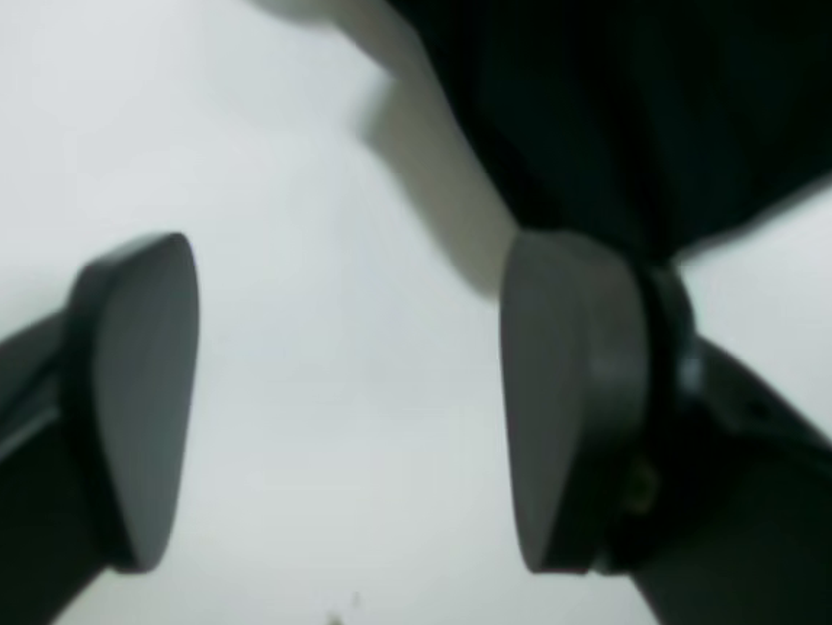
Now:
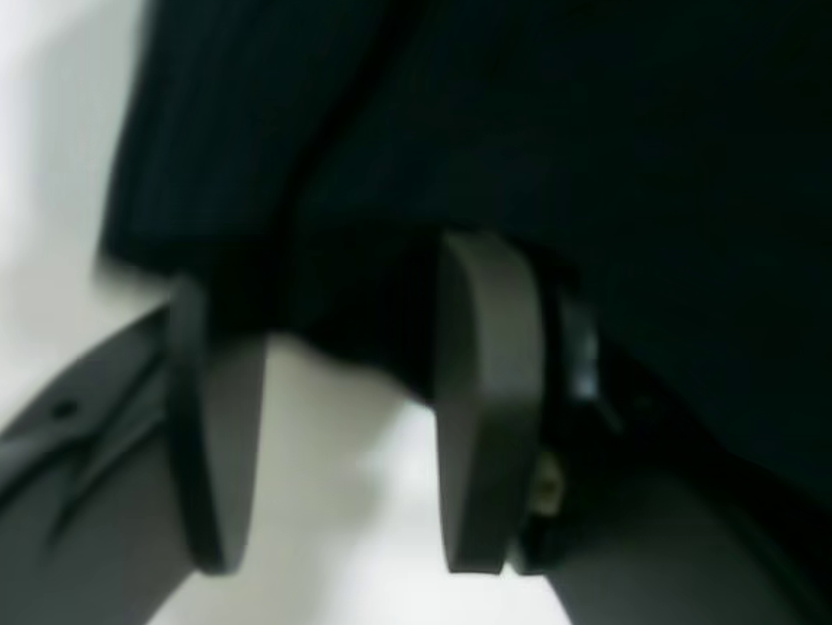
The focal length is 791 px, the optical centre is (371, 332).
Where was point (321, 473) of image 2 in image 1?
[347, 80]
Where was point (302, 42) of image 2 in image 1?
out of view
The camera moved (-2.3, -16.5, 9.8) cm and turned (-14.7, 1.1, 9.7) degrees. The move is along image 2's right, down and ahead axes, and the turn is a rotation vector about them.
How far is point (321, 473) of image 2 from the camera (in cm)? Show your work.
In image 1: (347, 80)
Lens distortion: small
Corrected for the turn = (347, 80) rotated by (14.7, -1.1, -9.7) degrees = (262, -158)
Parallax in y = -158 - 473 = -631 px
Pixels from centre = -158 - 332 = -490 px
Depth = (focal length · move down - pixels from centre · move ahead) / parallax = (791 · (-16.5) - (-490) · 9.8) / (-631) = (-13051.5 - (-4802)) / (-631) = -8249.5 / (-631) = 13.1 cm
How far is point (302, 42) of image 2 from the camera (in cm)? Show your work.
In image 1: out of view, so can't triangulate
Estimated depth ≈ 11.4 cm
